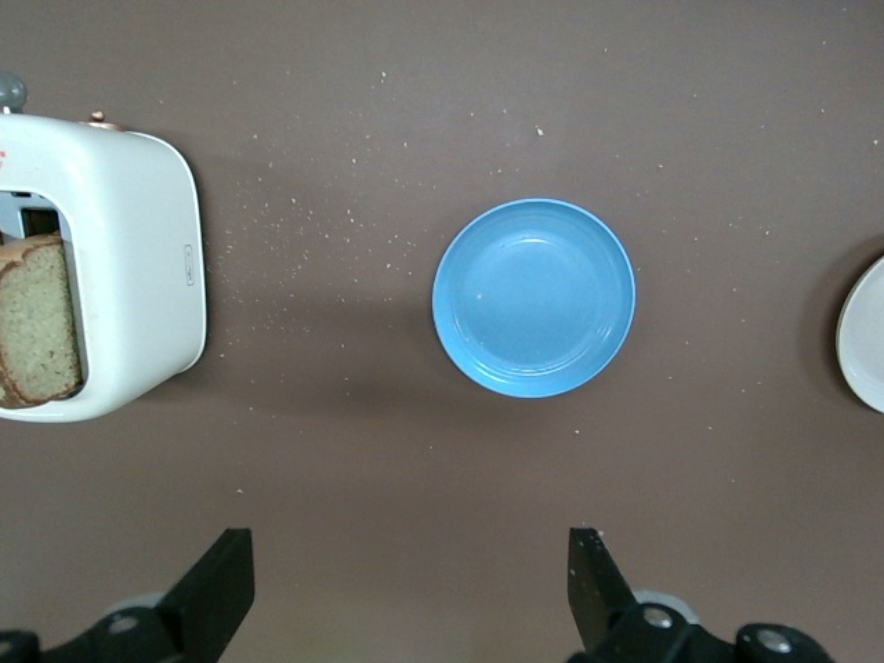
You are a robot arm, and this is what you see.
I need to point straight at the bread slice. How much left/right, how much up/down? Answer in a sentence.
Answer: Adjust 26.3 cm to the left and 4.5 cm up.
Does the toaster appear on the left or right relative to the tool tip? Answer in a sentence.
Answer: The answer is left.
How far up or down in the gripper frame must the TCP shift to be aligned with the blue plate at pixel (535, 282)? Answer in a sentence.
Answer: Nudge it 8.4 cm up.
Could you tell me how far to the left or right the blue plate is from the fingers? Tell me briefly.
Answer: Just about 9.8 cm to the right.
Measure how far the toaster sits above or below the gripper's centerline in the wrist view. Answer in a sentence.
Answer: Jog 15.0 cm up.
